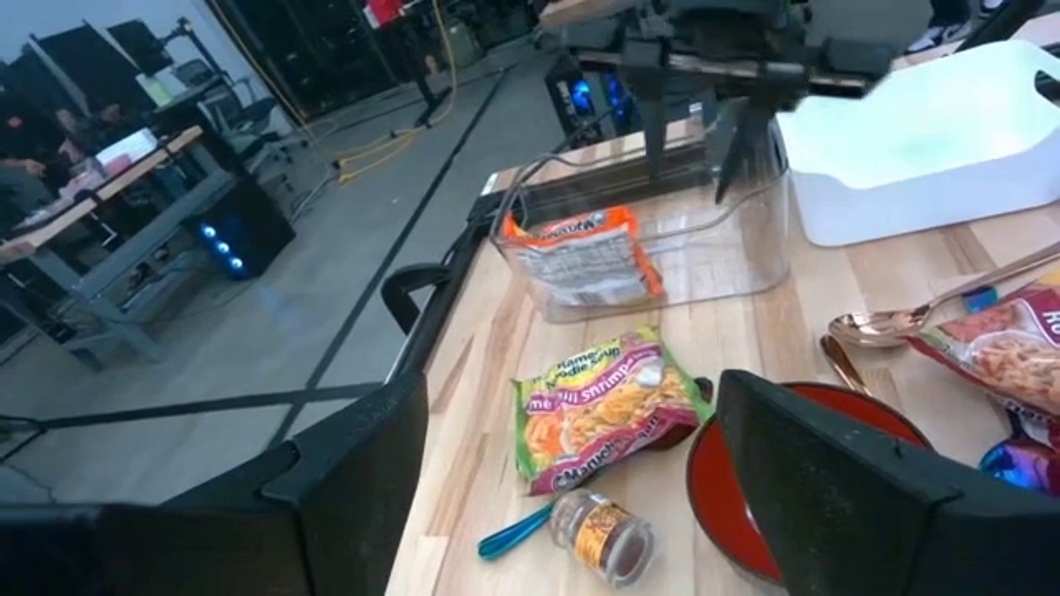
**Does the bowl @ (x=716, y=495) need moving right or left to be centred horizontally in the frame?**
left

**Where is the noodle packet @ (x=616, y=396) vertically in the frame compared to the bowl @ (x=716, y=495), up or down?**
up

